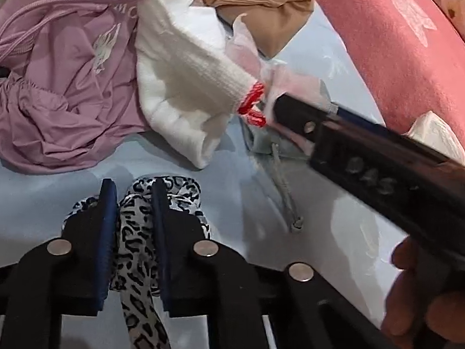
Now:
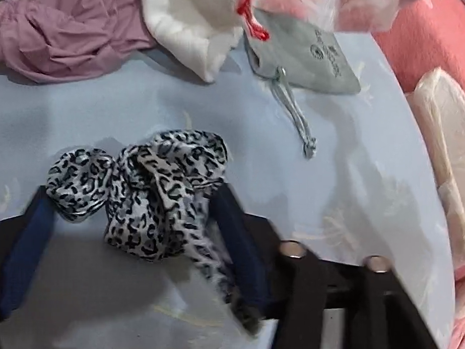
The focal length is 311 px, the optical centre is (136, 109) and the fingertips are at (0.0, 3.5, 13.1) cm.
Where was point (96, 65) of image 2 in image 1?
[91, 157]
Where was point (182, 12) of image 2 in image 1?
[180, 97]
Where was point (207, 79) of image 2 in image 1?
[200, 166]
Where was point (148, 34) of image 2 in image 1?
[144, 119]
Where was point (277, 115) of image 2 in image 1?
[266, 193]
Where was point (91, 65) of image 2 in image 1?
[85, 157]
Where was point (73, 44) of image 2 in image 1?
[66, 136]
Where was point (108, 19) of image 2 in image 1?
[102, 102]
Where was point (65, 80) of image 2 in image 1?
[59, 171]
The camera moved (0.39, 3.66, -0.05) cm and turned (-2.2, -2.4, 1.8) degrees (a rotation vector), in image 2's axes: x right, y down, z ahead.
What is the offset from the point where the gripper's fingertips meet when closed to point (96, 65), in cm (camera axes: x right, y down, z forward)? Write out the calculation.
Match in image 1: (91, 157)
Lens distortion: small
With the camera's turn undone = (91, 157) rotated by (2.2, 2.4, -1.8) degrees = (106, 146)
Parallax in y = 146 - 65 = 81 px
Pixels from centre = 146 - 109 = 37 px
Depth = (focal length * move down - pixels from centre * move ahead) / parallax = (311 * 3.66 - 37 * (-0.05)) / 81 = (1138.26 - (-1.85)) / 81 = 1140.11 / 81 = 14.1 cm
Right of the camera = (x - centre x) * depth / focal length = (96 - 136) * 14.1 / 311 = -1.8 cm
Down from the camera = (y - centre y) * depth / focal length = (65 - 109) * 14.1 / 311 = -2.0 cm
Offset = (right, down, depth) - fingertips = (-1.8, -2.0, 14.1) - (0.0, 3.5, 13.1) = (-1.8, -5.5, 1.0) cm
Is that point where the fingertips would close? no
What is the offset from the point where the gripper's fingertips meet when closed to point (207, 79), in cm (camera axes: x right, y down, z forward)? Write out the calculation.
Match in image 1: (200, 166)
Lens distortion: small
With the camera's turn undone = (200, 166) rotated by (2.2, 2.4, -1.8) degrees = (215, 152)
Parallax in y = 152 - 79 = 73 px
Pixels from centre = 152 - 109 = 43 px
Depth = (focal length * move down - pixels from centre * move ahead) / parallax = (311 * 3.66 - 43 * (-0.05)) / 73 = (1138.26 - (-2.15)) / 73 = 1140.41 / 73 = 15.6 cm
Right of the camera = (x - centre x) * depth / focal length = (207 - 136) * 15.6 / 311 = 3.6 cm
Down from the camera = (y - centre y) * depth / focal length = (79 - 109) * 15.6 / 311 = -1.5 cm
Offset = (right, down, depth) - fingertips = (3.6, -1.5, 15.6) - (0.0, 3.5, 13.1) = (3.6, -5.0, 2.5) cm
Is that point where the fingertips would close? no
